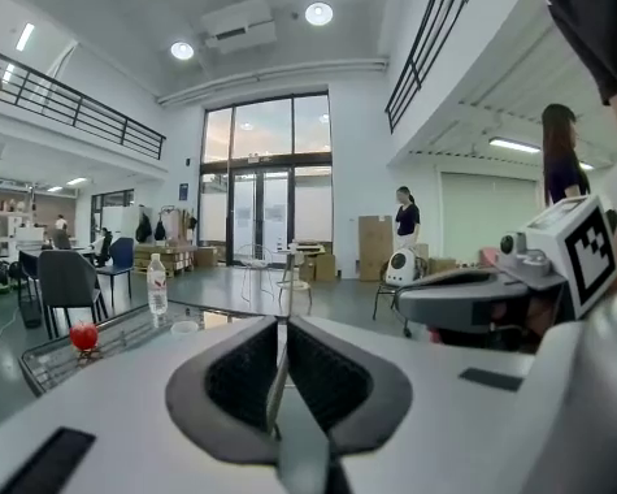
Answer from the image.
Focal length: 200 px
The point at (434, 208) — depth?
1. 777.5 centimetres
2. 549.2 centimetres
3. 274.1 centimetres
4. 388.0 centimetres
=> 4
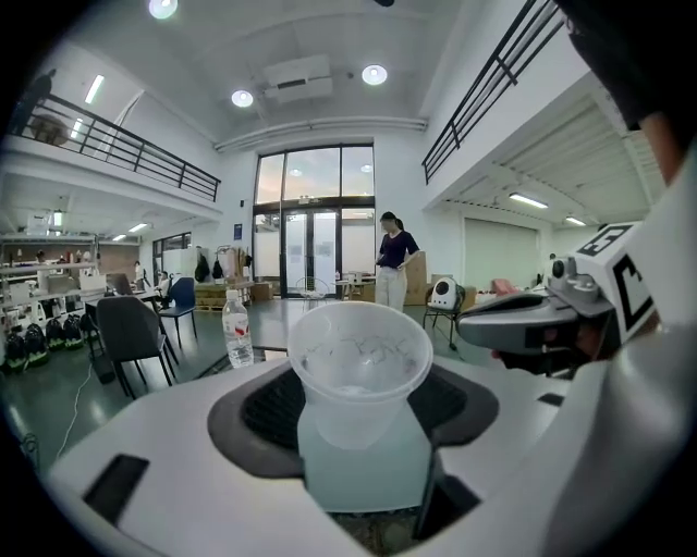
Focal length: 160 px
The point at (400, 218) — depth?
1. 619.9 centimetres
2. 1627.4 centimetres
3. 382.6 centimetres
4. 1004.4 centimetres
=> 3
